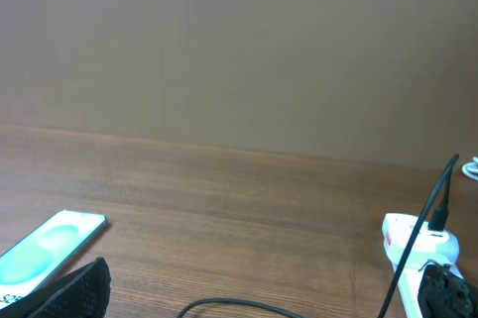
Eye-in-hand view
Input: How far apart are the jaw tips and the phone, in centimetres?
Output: 34.0 centimeters
